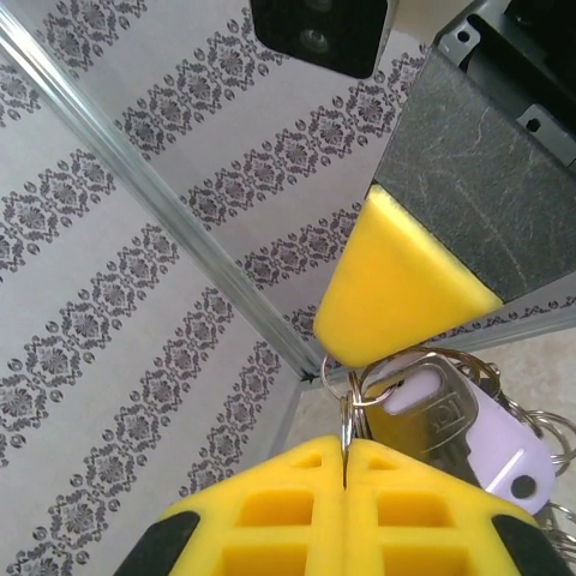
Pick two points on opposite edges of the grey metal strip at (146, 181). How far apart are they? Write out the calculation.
True size ≈ 4.5 cm
Edges: (133, 193), (156, 173)
Size in pixels = √((156 - 133)² + (193 - 173)²) = 30 px
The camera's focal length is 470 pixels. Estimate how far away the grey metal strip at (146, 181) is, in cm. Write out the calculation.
Depth = focal length × true size / size in pixels = 470 × 4.5 / 30 = 70.5 cm
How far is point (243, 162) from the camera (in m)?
0.660
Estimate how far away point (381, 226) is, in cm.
9.3
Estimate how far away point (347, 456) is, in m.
0.083
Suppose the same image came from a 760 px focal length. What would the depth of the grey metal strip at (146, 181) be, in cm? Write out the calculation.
Depth = focal length × true size / size in pixels = 760 × 4.5 / 30 = 114.0 cm
